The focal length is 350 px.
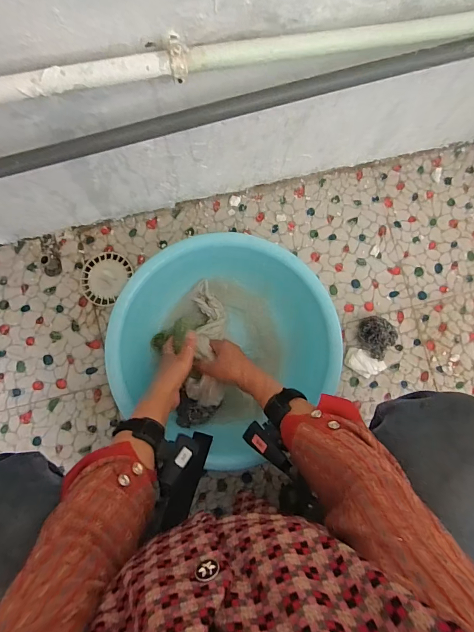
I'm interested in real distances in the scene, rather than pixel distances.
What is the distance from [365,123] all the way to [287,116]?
0.158 m

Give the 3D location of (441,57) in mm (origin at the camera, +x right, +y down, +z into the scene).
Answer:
(232, -292, 399)

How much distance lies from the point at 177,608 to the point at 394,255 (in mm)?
674

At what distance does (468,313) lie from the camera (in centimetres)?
70.4

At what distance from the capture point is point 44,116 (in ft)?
1.256

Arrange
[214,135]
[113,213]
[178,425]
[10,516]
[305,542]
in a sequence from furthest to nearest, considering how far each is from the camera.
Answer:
1. [113,213]
2. [178,425]
3. [214,135]
4. [10,516]
5. [305,542]

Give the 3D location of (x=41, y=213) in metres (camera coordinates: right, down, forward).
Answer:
(-0.326, -0.171, 0.589)

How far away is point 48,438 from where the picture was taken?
2.072ft

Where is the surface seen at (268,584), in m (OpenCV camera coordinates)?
(0.020, 0.173, 0.227)

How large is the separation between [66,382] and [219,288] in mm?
329

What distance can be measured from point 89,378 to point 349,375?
0.486 meters

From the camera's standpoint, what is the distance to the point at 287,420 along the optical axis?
43.2cm

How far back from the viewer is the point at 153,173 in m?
0.555

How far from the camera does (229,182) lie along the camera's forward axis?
643 millimetres

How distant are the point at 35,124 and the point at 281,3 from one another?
0.285 m

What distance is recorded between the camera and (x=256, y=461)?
1.828 ft

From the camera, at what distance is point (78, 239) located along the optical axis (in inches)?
25.93

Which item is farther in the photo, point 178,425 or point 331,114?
point 178,425

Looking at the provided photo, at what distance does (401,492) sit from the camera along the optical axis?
1.019ft

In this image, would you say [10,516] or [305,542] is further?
[10,516]

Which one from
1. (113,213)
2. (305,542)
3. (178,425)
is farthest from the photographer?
(113,213)

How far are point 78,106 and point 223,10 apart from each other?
181mm

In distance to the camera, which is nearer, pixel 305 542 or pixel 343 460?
pixel 305 542
